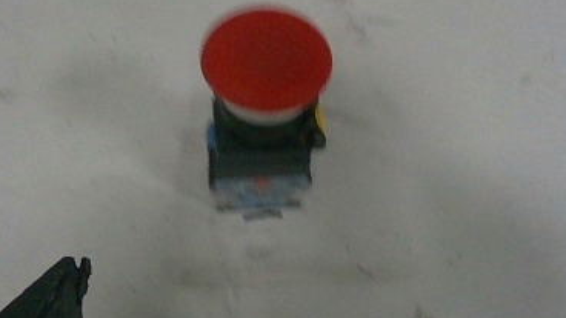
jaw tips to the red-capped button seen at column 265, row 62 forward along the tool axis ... 8.4 cm.
